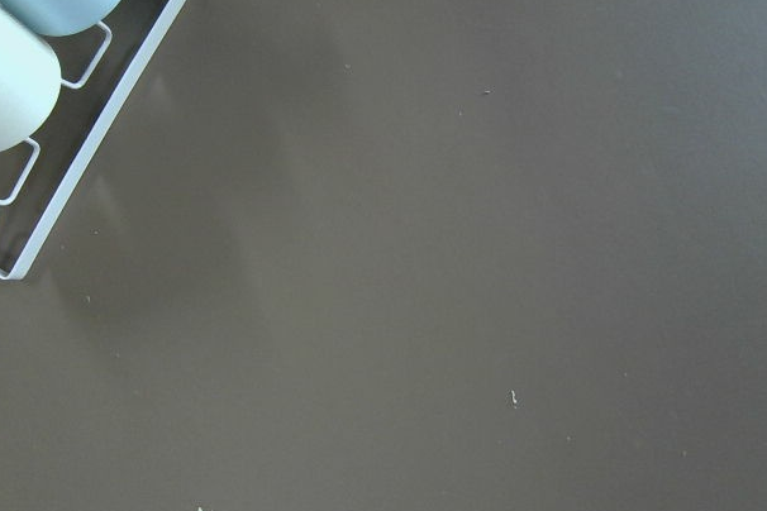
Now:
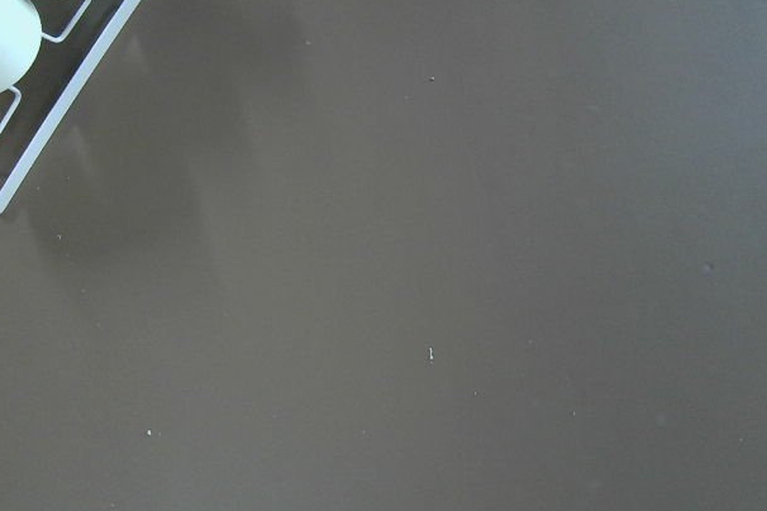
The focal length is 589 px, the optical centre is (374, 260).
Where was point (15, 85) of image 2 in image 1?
[32, 136]
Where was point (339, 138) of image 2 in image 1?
[388, 166]
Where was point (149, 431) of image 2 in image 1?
[200, 509]
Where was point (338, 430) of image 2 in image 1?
[413, 494]
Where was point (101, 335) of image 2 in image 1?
[140, 405]
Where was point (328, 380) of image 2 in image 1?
[397, 437]
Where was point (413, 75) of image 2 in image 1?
[464, 91]
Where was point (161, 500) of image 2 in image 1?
out of view
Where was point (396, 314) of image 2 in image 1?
[468, 356]
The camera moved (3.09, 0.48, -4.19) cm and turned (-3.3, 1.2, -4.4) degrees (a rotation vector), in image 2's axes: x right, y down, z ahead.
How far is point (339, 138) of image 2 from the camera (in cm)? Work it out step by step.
Same point in image 1: (388, 166)
Lens distortion: small
With the camera's turn undone = (388, 166) rotated by (3.3, -1.2, 4.4) degrees = (384, 132)
Shift in x = 384 − 339 = 45 px
Pixels from centre = 384 − 374 = 10 px
Depth = (focal length × move right − pixels from centre × move ahead) / shift = (589 × 3.09 − 10 × (-4.19)) / 45 = (1820.01 − (-41.9)) / 45 = 1861.91 / 45 = 41.4 cm
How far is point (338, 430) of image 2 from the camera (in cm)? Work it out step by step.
Same point in image 1: (413, 494)
Lens distortion: small
With the camera's turn undone = (413, 494) rotated by (3.3, -1.2, 4.4) degrees = (384, 457)
Shift in x = 384 − 338 = 46 px
Pixels from centre = 384 − 374 = 10 px
Depth = (focal length × move right − pixels from centre × move ahead) / shift = (589 × 3.09 − 10 × (-4.19)) / 46 = (1820.01 − (-41.9)) / 46 = 1861.91 / 46 = 40.5 cm
